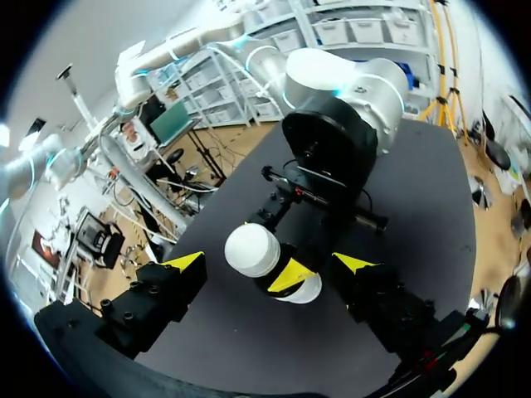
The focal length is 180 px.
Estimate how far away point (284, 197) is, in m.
0.179
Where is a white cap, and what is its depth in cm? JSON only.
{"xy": [251, 246], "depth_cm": 12.2}
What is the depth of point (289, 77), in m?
0.239
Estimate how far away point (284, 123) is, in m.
0.137
